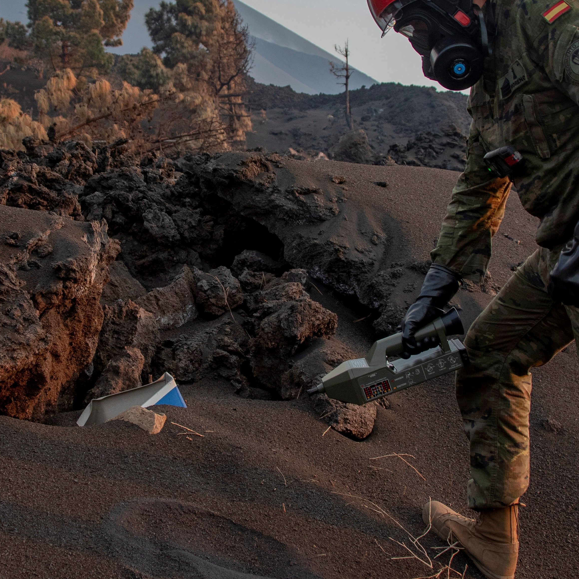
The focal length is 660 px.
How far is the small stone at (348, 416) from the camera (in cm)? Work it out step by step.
Opposite edges: (310, 398), (378, 409)
True size ≈ 31.3 cm
Size in pixels = √((378 − 310)² + (409 − 398)²) = 69 px
Distance = focal length × true size ÷ size in pixels = 660 × 31.3 ÷ 69 = 299.4 cm
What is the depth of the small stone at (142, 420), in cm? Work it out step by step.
Opposite edges: (117, 415), (160, 431)
True size ≈ 18.4 cm
Size in pixels = √((160 − 117)² + (431 − 415)²) = 46 px
Distance = focal length × true size ÷ size in pixels = 660 × 18.4 ÷ 46 = 264.0 cm
